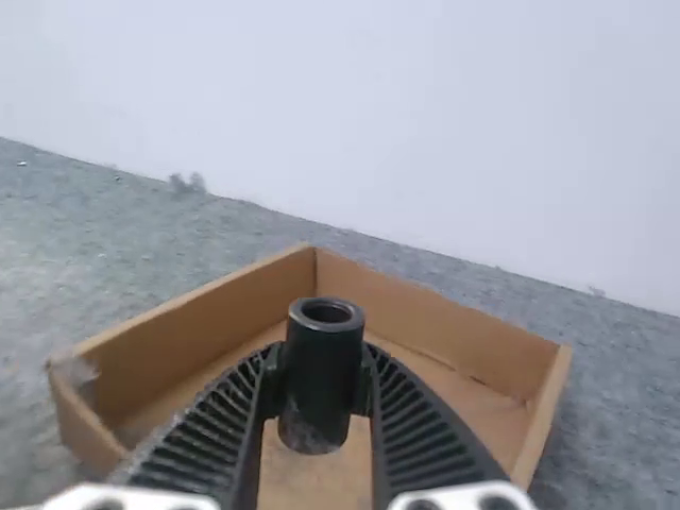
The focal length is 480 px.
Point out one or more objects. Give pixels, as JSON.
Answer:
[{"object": "black sleeve", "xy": [321, 330]}]

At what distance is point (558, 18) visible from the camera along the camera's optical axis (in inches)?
12.26

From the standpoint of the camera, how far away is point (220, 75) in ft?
1.444

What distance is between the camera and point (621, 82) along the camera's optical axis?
1.038 ft

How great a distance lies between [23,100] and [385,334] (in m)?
0.533

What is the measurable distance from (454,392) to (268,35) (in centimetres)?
31.3

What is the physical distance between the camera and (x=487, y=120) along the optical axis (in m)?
0.365

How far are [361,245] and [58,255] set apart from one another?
244 millimetres

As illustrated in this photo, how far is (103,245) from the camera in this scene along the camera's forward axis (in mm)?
393

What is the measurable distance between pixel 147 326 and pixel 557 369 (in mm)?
188

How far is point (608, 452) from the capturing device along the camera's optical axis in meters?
0.239

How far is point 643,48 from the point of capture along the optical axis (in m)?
0.301

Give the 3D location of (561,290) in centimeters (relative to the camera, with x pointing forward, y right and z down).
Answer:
(38.0, 17.7, 3.1)

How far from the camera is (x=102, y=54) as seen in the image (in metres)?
0.481

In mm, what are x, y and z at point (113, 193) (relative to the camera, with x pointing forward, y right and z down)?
(493, -227, -58)

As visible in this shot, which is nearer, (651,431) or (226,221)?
(651,431)

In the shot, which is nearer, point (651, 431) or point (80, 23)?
point (651, 431)

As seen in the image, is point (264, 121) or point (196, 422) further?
point (264, 121)
